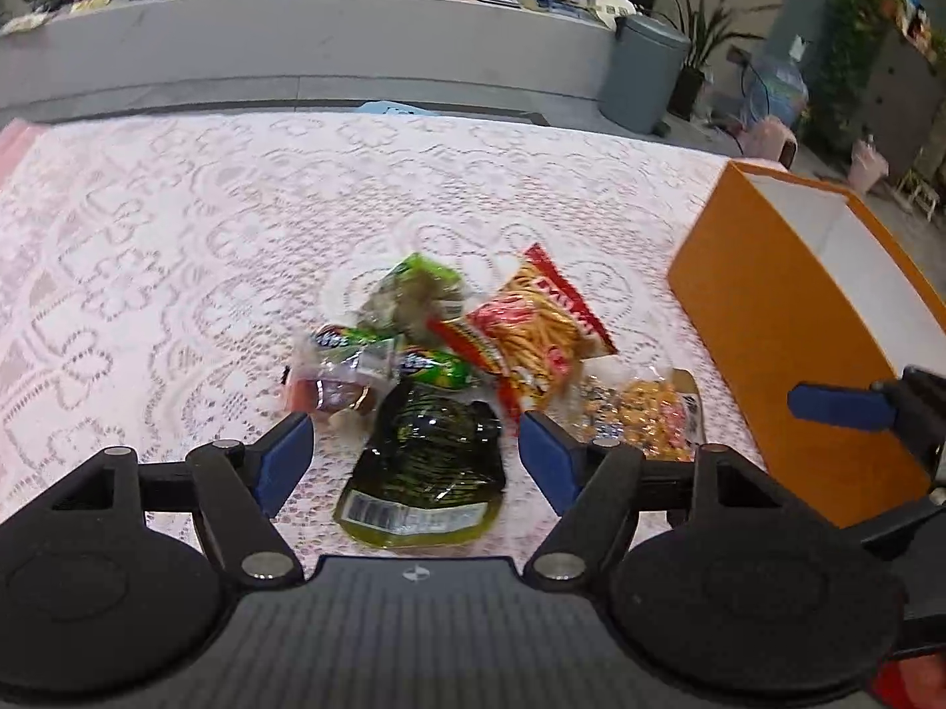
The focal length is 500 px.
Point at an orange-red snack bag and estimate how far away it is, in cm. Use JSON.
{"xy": [529, 334], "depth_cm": 25.7}
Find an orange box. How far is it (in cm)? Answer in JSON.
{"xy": [792, 283], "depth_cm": 24.4}
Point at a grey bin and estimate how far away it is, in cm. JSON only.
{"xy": [651, 52], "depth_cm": 138.4}
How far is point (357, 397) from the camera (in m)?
0.23
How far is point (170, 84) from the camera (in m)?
1.46
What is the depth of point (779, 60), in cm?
175.9
